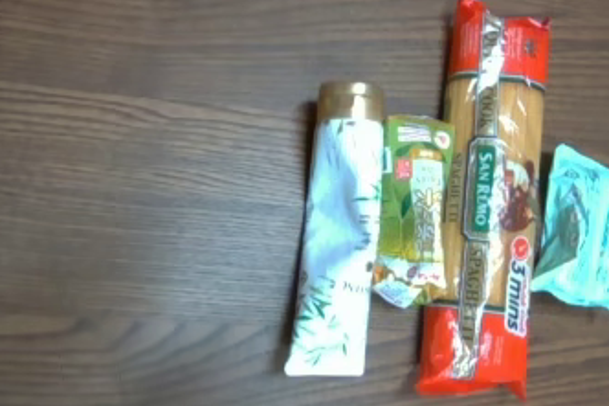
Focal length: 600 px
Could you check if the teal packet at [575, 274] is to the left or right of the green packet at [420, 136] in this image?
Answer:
right
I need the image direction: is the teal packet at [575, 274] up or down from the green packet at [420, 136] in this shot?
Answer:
down
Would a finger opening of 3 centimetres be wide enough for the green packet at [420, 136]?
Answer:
Nope
